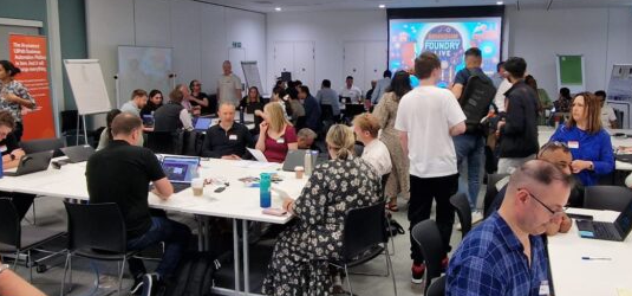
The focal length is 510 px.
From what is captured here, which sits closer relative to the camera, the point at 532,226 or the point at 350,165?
the point at 532,226

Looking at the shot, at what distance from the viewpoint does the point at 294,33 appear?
1507cm

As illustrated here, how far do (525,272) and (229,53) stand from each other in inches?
488

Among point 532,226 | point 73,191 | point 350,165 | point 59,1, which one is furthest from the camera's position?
point 59,1

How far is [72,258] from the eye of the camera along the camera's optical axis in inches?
184

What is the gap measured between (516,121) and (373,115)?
136 centimetres

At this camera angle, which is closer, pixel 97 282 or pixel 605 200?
pixel 605 200

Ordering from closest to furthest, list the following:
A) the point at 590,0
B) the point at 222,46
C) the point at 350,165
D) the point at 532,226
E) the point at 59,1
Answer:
the point at 532,226
the point at 350,165
the point at 59,1
the point at 590,0
the point at 222,46

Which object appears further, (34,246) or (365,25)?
(365,25)

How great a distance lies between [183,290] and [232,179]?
1076 millimetres

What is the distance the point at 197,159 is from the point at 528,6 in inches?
431

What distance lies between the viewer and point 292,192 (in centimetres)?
386

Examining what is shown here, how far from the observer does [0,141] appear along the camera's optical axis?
16.3 feet

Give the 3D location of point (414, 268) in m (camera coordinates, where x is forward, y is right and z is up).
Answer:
(3.90, 0.77, -0.92)

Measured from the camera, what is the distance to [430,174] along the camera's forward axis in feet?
12.3

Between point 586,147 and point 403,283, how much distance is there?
1.82 m

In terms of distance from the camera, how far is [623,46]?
1200 cm

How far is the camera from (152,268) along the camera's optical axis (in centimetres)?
441

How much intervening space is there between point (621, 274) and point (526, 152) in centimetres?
267

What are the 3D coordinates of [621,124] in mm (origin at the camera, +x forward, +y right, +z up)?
(11255, 7276, 543)

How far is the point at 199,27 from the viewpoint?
12121 mm

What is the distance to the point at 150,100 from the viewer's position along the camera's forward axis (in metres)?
8.86

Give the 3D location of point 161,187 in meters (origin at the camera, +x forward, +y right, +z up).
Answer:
(3.63, -1.03, -0.26)
